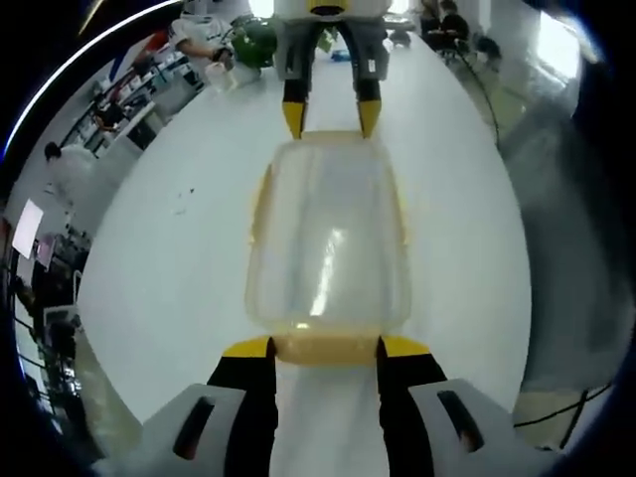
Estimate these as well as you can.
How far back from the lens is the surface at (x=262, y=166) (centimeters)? 34.3 cm
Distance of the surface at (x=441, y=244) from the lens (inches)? 8.9 in
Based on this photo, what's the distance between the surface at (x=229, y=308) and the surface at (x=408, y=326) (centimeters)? 21.4 cm
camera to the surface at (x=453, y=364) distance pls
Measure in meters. 0.164 m
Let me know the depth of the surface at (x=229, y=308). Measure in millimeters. 239 mm
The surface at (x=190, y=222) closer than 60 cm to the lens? yes
